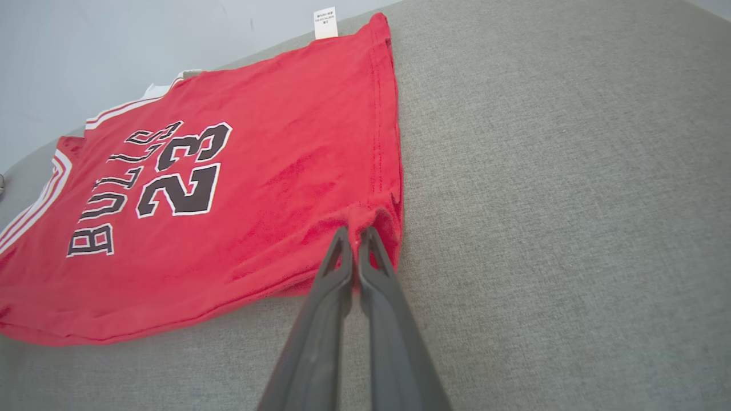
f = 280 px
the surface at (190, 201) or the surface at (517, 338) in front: The surface at (517, 338)
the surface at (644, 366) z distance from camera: 10.9 cm
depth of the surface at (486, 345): 13.0 cm
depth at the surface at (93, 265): 21.0 cm
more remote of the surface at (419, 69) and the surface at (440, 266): The surface at (419, 69)
